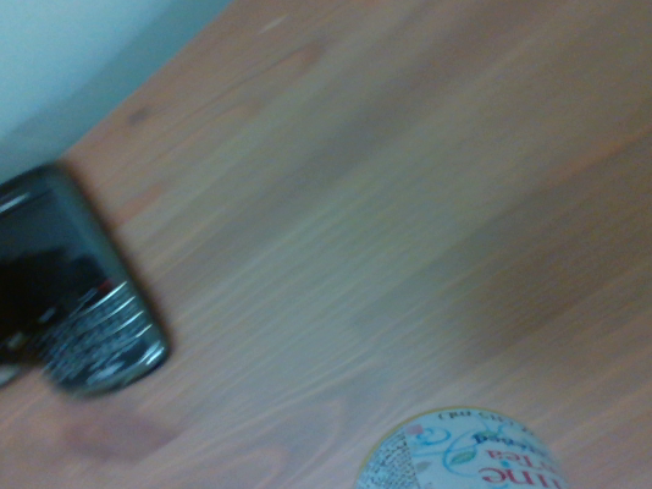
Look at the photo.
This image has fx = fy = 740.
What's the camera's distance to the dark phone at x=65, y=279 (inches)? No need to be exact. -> 15 inches
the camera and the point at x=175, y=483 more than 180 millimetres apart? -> Yes
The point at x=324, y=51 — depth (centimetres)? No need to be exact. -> 33 centimetres
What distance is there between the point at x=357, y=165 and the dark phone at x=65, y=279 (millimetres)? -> 157 millimetres
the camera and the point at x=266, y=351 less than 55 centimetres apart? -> Yes
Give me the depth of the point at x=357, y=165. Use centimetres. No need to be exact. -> 33 centimetres
